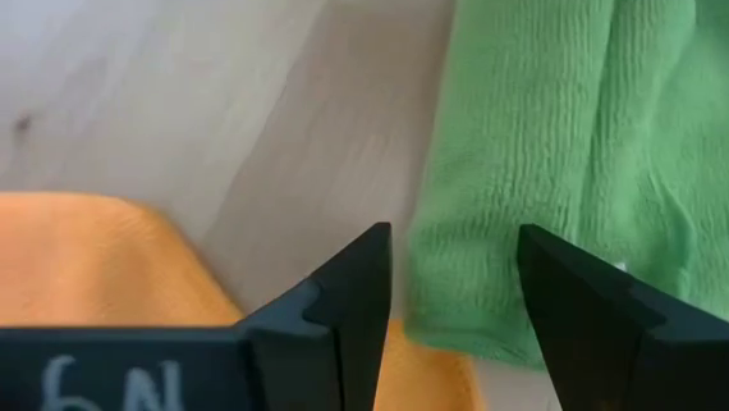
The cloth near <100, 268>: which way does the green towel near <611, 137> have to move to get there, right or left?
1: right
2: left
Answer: 2
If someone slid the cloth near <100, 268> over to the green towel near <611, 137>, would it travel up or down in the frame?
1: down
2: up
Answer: 2
